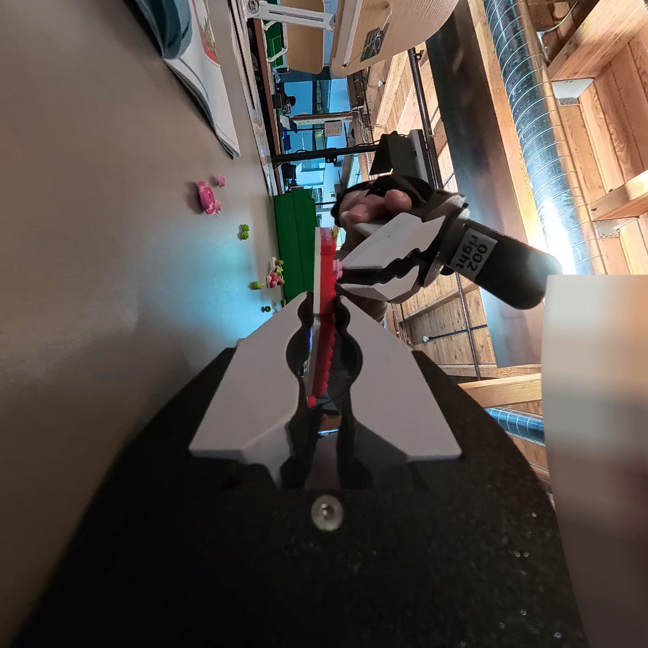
1. How far is the spot at <638, 82> to the spot at <263, 11>?
1. 312.9 cm 2. 148.9 cm 3. 215.8 cm 4. 453.6 cm
1.
2. Which one is closer up, the spot at <392, 375> or the spot at <271, 230>?
1. the spot at <271, 230> 2. the spot at <392, 375>
2.
3. Distance, the spot at <392, 375> to the spot at <274, 443>?
1. 1.1 cm 2. 4.0 cm 3. 2.6 cm 4. 1.6 cm
2.
4. What depth would a depth sensor at the camera report for the spot at <137, 37>?
1. 16.6 cm 2. 28.6 cm 3. 9.7 cm 4. 49.1 cm
3.
5. Report the depth value at the spot at <263, 11>.
1. 42.8 cm 2. 25.4 cm
1.
6. What is the distance between the camera and the spot at <121, 103>?
1. 5.5 cm 2. 8.2 cm
2.
7. the spot at <638, 82> vs the spot at <274, 443>, which is further away
1. the spot at <274, 443> 2. the spot at <638, 82>
2.
